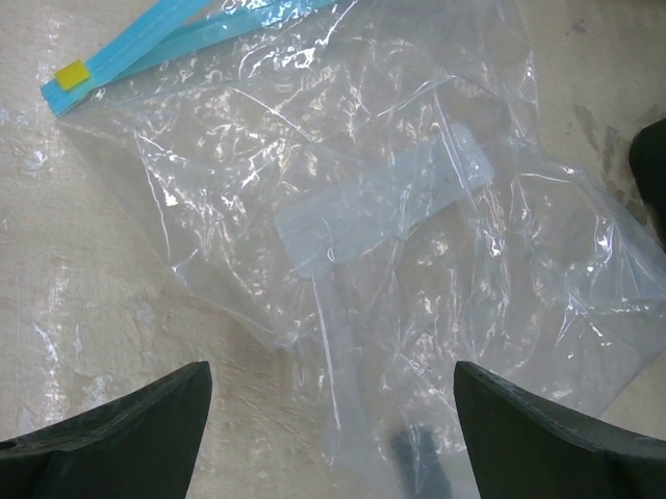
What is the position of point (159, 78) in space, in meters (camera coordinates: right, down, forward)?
(-0.087, -0.086, 0.228)

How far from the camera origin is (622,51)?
0.308 meters

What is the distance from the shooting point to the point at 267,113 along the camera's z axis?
0.792ft

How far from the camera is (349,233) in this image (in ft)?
0.809

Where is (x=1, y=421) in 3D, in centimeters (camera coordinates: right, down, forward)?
(-14.8, 7.7, 20.0)

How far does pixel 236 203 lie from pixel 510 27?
0.681ft

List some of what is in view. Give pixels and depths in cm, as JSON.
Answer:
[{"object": "bag", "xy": [389, 229], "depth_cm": 25.2}]

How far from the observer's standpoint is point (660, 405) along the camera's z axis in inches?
11.37

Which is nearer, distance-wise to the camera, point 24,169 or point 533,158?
point 24,169

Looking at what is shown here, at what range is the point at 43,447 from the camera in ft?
0.224

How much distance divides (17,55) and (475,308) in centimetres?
26.9

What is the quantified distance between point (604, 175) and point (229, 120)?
0.240 meters

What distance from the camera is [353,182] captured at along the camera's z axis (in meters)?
0.250

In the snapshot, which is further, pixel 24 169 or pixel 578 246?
pixel 578 246

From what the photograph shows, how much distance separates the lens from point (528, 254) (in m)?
0.274

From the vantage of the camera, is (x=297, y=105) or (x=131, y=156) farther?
(x=297, y=105)

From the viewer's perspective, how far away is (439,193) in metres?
0.263

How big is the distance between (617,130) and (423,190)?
0.502 feet
